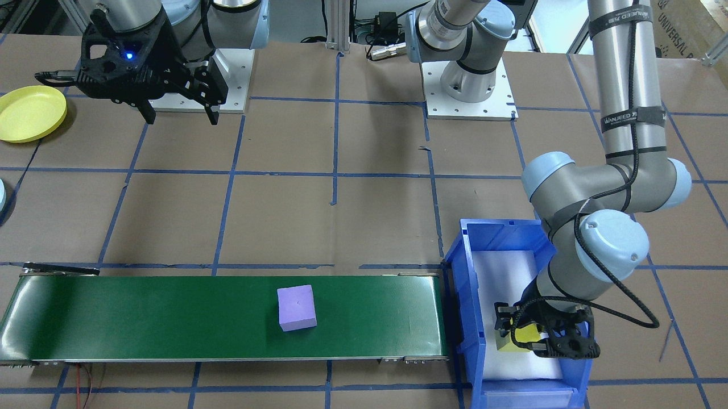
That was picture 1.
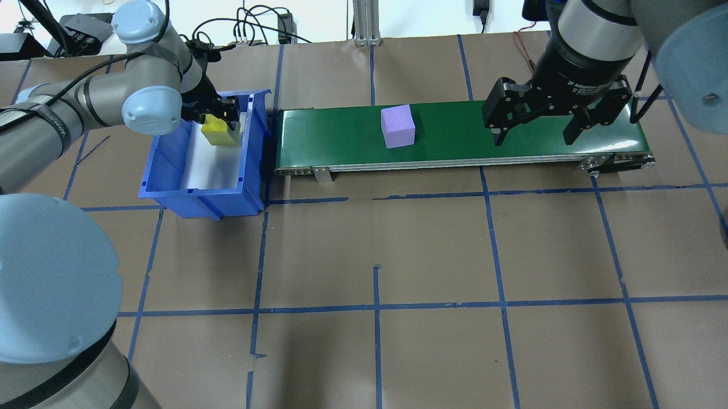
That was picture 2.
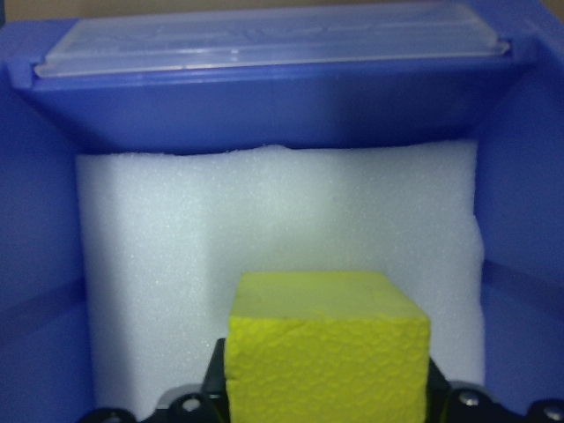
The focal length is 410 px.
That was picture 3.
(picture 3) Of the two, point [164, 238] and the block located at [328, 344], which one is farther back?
point [164, 238]

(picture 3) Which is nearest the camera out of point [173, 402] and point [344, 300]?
point [173, 402]

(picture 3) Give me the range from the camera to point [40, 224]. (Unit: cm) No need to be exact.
15cm

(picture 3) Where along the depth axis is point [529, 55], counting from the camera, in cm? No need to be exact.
13cm

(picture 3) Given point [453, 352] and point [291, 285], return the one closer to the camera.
point [291, 285]

